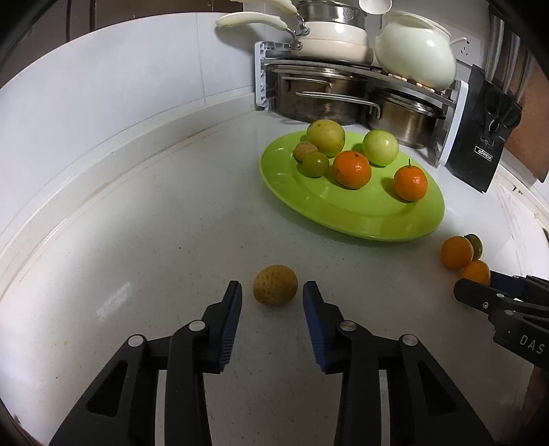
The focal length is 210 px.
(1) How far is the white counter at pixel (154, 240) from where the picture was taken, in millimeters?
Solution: 172 mm, roughly.
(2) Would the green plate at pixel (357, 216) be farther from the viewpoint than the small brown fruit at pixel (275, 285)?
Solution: Yes.
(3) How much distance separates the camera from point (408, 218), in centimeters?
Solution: Point (408, 218) sits about 17.0 cm away.
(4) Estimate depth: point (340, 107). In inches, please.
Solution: Close to 13.1 in.
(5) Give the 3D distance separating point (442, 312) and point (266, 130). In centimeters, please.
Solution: Straight line: 36.1 cm.
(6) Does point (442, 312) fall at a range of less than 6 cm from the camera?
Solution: No.
